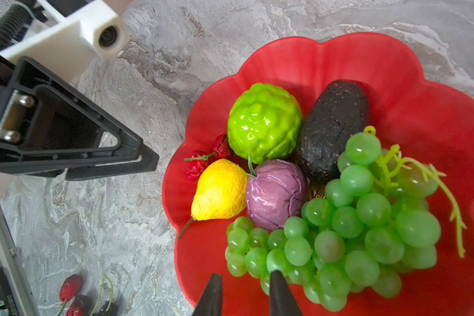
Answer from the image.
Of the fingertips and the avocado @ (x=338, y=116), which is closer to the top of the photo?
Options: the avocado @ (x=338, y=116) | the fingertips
the avocado @ (x=338, y=116)
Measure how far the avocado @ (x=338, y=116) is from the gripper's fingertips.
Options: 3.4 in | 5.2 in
5.2 in
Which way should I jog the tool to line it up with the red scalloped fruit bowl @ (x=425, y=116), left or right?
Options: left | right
right
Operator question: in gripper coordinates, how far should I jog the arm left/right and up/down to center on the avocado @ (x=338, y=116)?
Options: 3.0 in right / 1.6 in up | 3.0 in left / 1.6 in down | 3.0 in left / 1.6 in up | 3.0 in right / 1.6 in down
3.0 in right / 1.6 in up
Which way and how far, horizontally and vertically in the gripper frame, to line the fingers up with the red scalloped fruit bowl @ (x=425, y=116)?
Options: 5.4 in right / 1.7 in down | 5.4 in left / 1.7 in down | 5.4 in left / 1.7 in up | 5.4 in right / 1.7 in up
5.4 in right / 1.7 in up
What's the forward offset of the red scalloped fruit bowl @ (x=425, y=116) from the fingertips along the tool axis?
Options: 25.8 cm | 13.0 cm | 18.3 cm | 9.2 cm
9.2 cm
